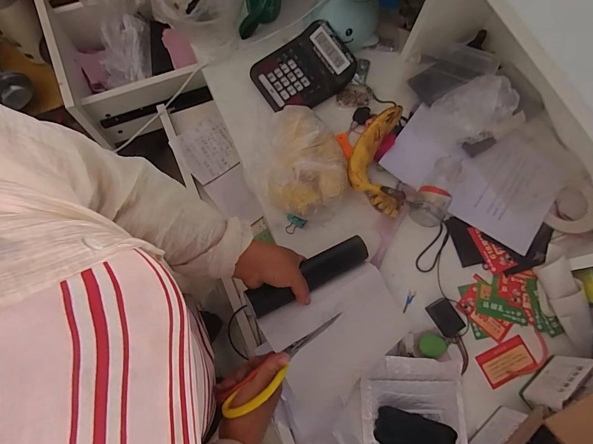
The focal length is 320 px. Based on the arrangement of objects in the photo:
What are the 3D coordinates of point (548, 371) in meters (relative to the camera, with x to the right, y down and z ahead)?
(0.398, 0.239, 0.519)

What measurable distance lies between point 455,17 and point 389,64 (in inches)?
5.38

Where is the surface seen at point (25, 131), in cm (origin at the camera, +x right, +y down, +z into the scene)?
(-22.1, -7.3, 25.7)

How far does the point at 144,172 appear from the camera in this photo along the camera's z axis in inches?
14.46

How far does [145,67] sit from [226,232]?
65.1 cm

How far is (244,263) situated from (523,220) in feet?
1.67

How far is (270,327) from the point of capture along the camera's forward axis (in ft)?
1.49

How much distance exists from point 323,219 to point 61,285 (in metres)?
0.44

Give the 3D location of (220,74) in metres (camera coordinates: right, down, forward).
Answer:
(-0.160, -0.307, 0.685)

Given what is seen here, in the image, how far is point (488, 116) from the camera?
0.58 metres

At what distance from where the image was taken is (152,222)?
1.140 ft

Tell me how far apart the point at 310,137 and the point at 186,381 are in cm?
43.9

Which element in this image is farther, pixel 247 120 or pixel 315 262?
pixel 247 120

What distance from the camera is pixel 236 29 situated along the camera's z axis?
68.8cm

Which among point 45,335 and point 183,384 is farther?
point 183,384

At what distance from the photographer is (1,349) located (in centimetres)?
15.2

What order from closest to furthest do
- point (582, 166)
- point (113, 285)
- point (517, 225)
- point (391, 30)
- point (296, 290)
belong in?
point (113, 285)
point (296, 290)
point (517, 225)
point (582, 166)
point (391, 30)

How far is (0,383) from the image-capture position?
14.9cm

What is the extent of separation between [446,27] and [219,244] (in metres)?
0.64

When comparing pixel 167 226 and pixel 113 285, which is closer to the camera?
pixel 113 285

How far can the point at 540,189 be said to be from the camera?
622 millimetres

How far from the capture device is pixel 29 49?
3.387 ft

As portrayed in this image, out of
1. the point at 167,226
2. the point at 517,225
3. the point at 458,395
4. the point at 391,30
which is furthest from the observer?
the point at 391,30
